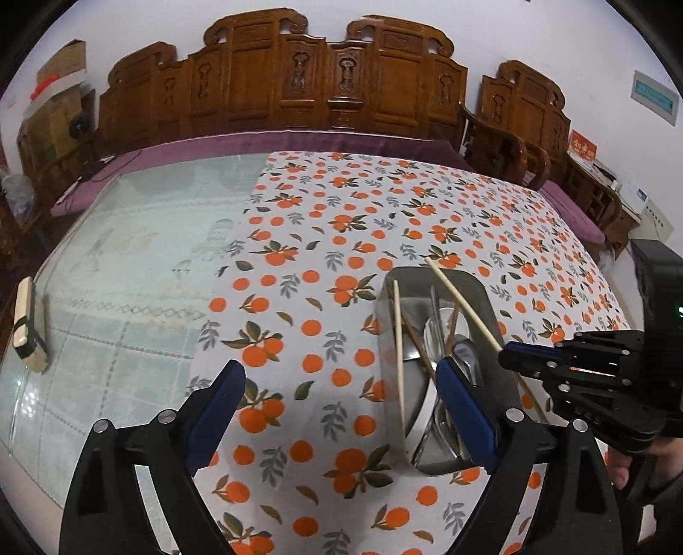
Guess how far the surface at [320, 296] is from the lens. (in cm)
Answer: That's 31.2 centimetres.
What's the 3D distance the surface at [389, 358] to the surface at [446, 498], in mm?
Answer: I'd say 155 millimetres.
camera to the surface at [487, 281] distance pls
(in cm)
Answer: It's 35.5 centimetres away.
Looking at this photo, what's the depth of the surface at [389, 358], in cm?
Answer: Somewhere near 23.9 centimetres.
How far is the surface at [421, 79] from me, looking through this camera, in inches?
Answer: That's 36.0 inches.
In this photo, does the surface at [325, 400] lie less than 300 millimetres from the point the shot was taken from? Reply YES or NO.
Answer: YES.
